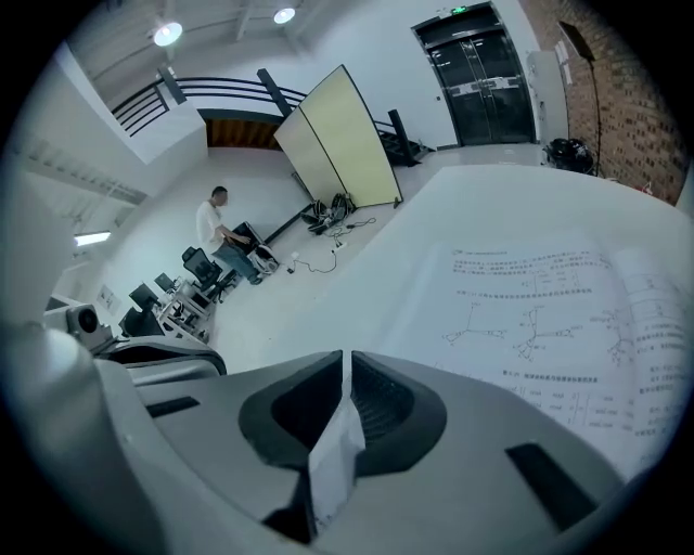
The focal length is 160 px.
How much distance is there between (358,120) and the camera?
147.1 cm

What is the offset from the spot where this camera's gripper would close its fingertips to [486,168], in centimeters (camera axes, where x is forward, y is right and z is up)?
(14.2, 29.9, 27.5)

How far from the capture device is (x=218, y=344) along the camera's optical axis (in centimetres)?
176.1

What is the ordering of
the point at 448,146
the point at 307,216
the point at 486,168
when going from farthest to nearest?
the point at 448,146 > the point at 307,216 > the point at 486,168

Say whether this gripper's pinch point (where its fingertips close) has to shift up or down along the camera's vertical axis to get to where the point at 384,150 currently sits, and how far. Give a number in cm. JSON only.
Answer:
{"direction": "up", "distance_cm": 149.3}

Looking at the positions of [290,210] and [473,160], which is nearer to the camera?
[473,160]

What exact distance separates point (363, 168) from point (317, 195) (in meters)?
1.246

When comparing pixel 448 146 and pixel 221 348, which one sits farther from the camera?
pixel 448 146

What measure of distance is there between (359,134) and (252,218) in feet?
10.069

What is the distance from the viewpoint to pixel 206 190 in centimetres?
270.6

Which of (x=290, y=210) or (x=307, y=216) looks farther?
(x=290, y=210)

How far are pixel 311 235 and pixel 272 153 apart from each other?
2748 millimetres

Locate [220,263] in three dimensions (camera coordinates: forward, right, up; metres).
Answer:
(2.967, -2.680, 0.211)

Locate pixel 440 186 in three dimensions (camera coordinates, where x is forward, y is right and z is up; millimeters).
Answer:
(274, 182, 170)

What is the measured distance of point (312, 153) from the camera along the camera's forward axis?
7.159ft

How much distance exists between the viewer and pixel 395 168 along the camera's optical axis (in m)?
3.650

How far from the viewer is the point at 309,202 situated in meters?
4.289

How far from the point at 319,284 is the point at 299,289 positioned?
0.260 metres

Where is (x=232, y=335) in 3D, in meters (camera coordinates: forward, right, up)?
(1.740, -1.437, -0.771)

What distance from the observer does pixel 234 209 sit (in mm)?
3202

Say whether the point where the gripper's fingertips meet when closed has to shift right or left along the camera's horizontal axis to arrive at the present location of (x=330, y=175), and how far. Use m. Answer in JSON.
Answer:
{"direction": "left", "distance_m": 0.269}

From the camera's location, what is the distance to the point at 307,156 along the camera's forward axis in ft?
7.525

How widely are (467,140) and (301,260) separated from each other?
4.858 meters

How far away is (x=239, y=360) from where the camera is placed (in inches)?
55.26

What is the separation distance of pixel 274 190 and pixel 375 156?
2953 mm

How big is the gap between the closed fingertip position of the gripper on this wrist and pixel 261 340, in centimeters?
170.4

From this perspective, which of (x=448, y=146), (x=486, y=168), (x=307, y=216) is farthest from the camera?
(x=448, y=146)
